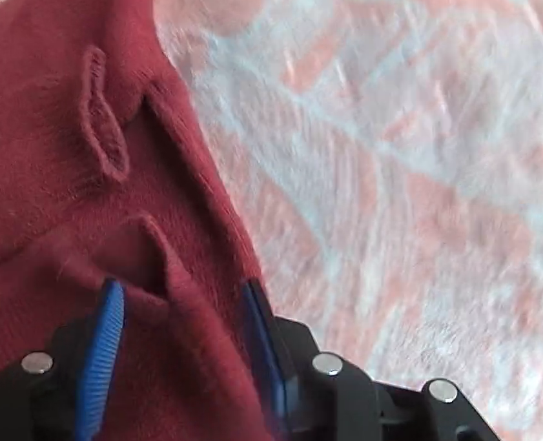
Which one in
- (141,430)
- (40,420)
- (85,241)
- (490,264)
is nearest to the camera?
(40,420)

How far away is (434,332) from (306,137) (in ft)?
0.33

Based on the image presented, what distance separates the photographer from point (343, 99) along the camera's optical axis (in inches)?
6.69

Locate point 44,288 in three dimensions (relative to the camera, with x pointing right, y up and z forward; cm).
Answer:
(-14.1, -4.5, 21.7)

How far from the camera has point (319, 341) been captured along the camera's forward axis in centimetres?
16.6

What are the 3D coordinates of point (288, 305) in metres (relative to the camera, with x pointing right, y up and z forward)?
(0.008, -0.037, 0.172)

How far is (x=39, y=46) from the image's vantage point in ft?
0.76

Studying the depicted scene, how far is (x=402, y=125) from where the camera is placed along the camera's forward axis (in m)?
0.16

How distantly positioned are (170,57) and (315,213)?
0.12 m

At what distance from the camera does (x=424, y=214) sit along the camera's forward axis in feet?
0.51

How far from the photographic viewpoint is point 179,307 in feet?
0.57

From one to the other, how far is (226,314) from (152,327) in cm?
3.8

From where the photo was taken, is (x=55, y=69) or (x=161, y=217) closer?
(x=161, y=217)

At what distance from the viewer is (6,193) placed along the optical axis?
9.08 inches

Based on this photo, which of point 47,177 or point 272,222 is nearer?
point 272,222

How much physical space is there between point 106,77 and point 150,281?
0.11m

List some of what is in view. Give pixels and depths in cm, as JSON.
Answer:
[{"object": "dark red knitted garment", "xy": [62, 132], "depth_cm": 21.3}]

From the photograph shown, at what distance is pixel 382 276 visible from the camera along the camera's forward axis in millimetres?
160
